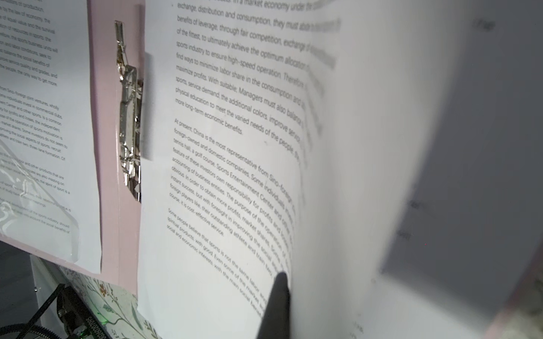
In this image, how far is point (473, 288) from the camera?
0.288 ft

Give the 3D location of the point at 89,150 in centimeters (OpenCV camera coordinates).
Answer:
(-15.0, -1.7, 22.4)

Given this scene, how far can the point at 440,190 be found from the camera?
8.5cm

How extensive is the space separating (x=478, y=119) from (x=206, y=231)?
154mm

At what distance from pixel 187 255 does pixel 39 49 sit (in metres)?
0.189

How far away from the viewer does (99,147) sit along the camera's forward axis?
0.218 meters

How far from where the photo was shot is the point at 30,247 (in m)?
0.294

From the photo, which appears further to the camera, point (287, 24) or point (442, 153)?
point (287, 24)

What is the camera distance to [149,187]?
19.9 centimetres

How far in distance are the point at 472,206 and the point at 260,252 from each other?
104 mm

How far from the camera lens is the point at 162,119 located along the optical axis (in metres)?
0.169

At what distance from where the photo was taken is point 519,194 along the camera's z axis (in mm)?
73

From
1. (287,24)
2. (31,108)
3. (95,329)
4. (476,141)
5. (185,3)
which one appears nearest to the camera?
(476,141)

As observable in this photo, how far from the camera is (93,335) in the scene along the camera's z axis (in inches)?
14.22

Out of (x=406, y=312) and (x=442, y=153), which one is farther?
(x=406, y=312)

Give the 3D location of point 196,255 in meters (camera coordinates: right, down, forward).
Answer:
(-0.050, 0.054, 0.184)

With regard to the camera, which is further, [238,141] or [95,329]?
[95,329]

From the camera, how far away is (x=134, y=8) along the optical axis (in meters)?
0.160

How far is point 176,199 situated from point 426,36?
0.551 feet

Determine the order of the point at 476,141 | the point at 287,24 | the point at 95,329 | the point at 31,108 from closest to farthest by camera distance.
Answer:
1. the point at 476,141
2. the point at 287,24
3. the point at 31,108
4. the point at 95,329

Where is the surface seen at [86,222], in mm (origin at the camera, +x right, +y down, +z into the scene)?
(-171, 45, 257)

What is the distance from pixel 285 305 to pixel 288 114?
71mm
